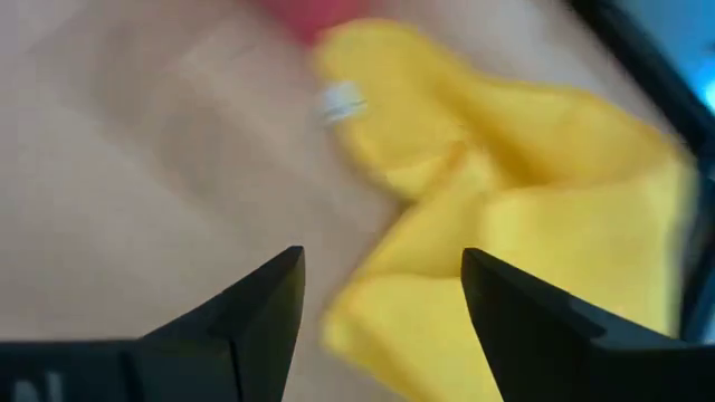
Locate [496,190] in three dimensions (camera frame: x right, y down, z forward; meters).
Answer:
(0.075, -0.006, 0.195)

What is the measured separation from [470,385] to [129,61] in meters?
0.242

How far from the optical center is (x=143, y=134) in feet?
0.614

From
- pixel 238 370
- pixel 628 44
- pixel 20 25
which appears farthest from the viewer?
pixel 628 44

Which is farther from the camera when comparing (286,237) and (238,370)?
(286,237)

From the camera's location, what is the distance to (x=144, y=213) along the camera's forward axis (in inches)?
7.23

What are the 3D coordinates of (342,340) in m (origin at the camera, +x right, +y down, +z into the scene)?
(-0.008, 0.076, 0.199)

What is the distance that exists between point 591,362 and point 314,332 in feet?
0.544

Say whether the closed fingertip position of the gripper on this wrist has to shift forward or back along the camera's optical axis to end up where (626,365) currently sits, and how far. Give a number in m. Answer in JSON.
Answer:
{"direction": "back", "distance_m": 0.061}

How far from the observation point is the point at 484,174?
194 mm

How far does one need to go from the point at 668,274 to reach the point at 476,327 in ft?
0.516

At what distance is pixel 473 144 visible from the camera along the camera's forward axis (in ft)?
0.673

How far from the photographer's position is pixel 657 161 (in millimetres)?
187

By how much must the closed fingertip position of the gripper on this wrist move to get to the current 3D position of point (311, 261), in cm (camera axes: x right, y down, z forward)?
(-3.7, 1.5, 9.6)

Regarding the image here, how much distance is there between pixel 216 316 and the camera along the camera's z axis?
0.207 feet

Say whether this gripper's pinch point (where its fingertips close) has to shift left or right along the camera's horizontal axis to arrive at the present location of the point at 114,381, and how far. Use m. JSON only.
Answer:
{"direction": "left", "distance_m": 0.035}

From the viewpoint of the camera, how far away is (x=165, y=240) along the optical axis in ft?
0.608

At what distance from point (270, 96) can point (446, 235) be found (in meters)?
0.128

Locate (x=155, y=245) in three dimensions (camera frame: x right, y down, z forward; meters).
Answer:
(-0.103, 0.022, 0.184)

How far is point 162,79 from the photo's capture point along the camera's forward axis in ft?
0.632

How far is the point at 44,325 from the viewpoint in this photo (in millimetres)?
167

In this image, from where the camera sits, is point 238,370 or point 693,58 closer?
point 238,370

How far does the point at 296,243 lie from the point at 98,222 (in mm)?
98

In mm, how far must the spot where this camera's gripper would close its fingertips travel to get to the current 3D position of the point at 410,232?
103

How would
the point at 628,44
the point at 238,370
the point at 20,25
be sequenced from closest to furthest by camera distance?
the point at 238,370, the point at 20,25, the point at 628,44

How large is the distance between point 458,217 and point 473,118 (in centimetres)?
6.0

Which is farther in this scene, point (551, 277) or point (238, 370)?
point (551, 277)
